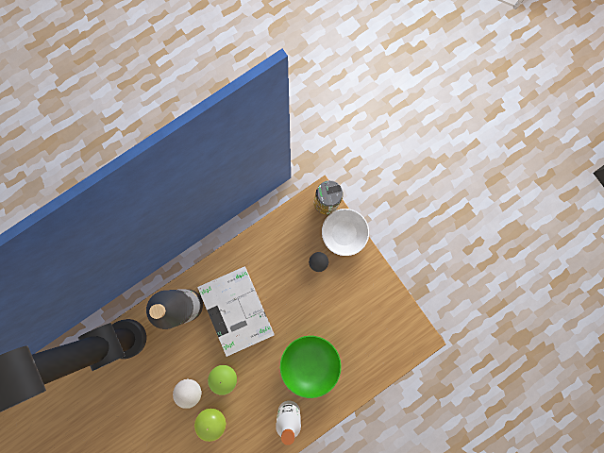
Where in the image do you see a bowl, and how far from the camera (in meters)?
[310,366], 1.385 meters

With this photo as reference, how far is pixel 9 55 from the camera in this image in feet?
7.63

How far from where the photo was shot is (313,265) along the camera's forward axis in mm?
1372

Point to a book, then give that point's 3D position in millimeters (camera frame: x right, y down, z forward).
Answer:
[235,310], at (-177, 225, 1373)

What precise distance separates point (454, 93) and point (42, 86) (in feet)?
6.07

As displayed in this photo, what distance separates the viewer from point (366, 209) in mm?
2275

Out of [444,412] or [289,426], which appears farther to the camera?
[444,412]

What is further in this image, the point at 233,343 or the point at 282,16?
the point at 282,16

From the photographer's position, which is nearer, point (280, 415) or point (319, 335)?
point (280, 415)

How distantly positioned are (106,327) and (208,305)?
0.903ft

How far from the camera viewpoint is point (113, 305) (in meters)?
2.21

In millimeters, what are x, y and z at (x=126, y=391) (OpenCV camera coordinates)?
(-466, 438, 1375)

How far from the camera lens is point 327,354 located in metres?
1.38

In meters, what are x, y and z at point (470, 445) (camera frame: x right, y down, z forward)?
(0.709, 0.923, 2.172)

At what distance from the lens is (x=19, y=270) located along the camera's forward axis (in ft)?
3.90

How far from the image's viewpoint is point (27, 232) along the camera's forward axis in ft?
3.38

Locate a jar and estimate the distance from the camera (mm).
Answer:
(327, 197), 1285 mm

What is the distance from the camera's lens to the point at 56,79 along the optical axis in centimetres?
231.7

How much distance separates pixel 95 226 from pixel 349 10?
1.66m

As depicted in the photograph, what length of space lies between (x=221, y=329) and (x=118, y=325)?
0.27 m
